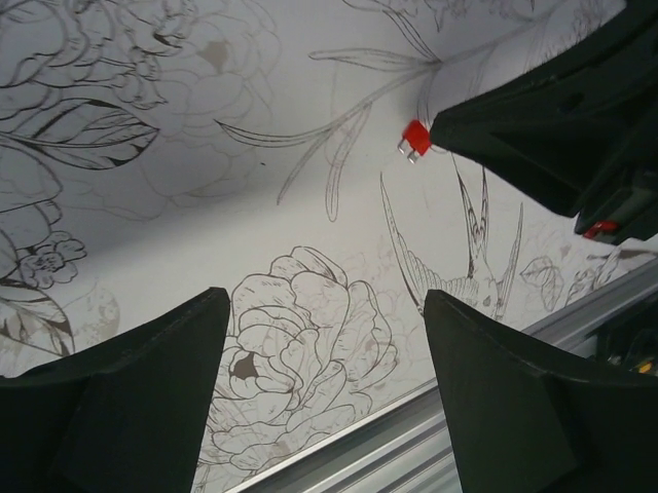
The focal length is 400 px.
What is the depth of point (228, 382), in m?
0.21
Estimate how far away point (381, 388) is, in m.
0.27
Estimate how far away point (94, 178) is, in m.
0.16
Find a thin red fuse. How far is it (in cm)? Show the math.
Location: (414, 144)
Edges: (402, 153), (426, 129)
Size in the image = √((426 − 402)² + (153 − 129)²) = 34 px
Actual size ≈ 2.0 cm
Depth = focal length × actual size / size in the image = 400 × 2.0 / 34 = 23.5 cm
